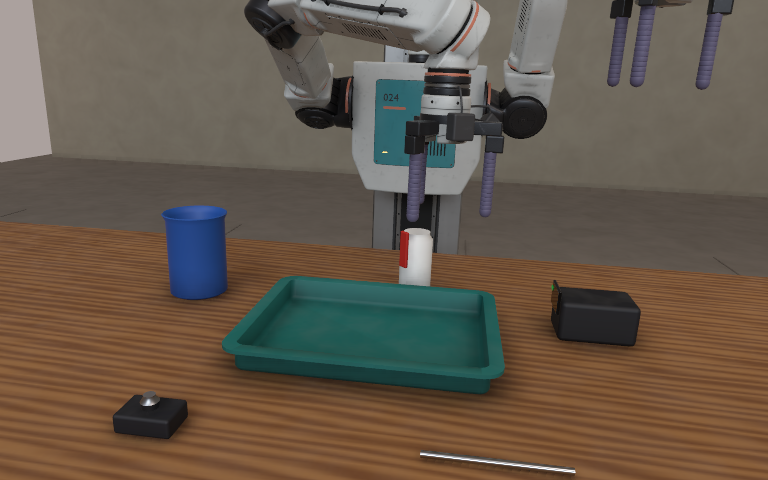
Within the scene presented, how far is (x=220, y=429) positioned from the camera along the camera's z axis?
0.47 metres

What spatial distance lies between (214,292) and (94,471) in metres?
0.34

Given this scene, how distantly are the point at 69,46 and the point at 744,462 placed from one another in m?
7.97

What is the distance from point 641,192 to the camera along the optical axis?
618.6 cm

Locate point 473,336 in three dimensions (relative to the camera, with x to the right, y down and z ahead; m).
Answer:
(0.106, 0.114, 0.658)

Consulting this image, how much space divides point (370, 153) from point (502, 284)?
1.929 feet

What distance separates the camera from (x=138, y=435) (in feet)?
1.51

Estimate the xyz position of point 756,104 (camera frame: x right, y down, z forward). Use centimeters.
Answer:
(397.1, -144.5, 592.2)

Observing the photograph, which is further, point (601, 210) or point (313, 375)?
point (601, 210)

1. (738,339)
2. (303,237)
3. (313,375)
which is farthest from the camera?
(303,237)

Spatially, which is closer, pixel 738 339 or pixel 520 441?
pixel 520 441

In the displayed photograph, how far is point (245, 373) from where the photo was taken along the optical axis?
0.56 metres

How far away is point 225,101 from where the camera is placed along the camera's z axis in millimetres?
6695

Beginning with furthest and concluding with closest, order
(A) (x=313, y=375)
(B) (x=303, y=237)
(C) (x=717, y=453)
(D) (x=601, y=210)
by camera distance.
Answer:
(D) (x=601, y=210) > (B) (x=303, y=237) > (A) (x=313, y=375) > (C) (x=717, y=453)

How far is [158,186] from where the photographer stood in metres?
5.56

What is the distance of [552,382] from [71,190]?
564.3 cm

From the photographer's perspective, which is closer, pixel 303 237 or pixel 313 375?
pixel 313 375

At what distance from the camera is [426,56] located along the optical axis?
128.5cm

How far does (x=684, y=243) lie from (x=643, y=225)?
53.6cm

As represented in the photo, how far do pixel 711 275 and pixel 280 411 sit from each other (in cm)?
76.6

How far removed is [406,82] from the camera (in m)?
1.25

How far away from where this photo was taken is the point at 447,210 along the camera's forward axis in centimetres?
151.9

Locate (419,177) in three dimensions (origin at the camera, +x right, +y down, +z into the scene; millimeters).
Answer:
(47, -83, 735)
